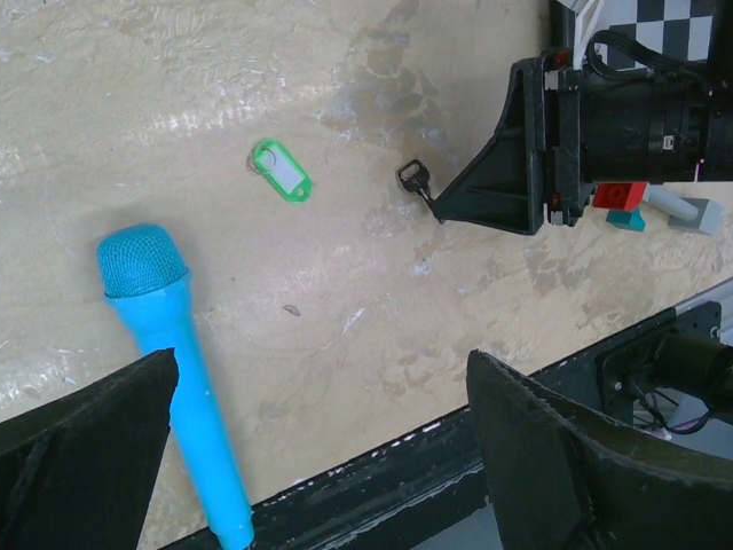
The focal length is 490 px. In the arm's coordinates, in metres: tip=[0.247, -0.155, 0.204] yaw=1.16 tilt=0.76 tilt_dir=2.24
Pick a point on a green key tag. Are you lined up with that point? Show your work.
Green key tag: at (274, 163)
Spot straight below the gripper: (210, 265)
Gap right in the image ≈ 0.043 m
Gap up in the image ≈ 0.067 m
Image right, in the arm's axes = (cos(yaw), sin(yaw)) = (cos(1.16), sin(1.16)) = (0.399, 0.917)
Image up, in the arm's axes = (-sin(yaw), cos(yaw)) = (-0.917, 0.399)
Move = gap right × image right + gap up × image up = 0.043 × (0.399, 0.917) + 0.067 × (-0.917, 0.399) = (-0.044, 0.066) m
Target = tip + move = (0.247, -0.155) + (-0.044, 0.066) = (0.203, -0.089) m
Distance to move = √((-0.044)² + 0.066²) = 0.079 m
Lined up (within 0.02 m)? 0.079 ≥ 0.02, so no
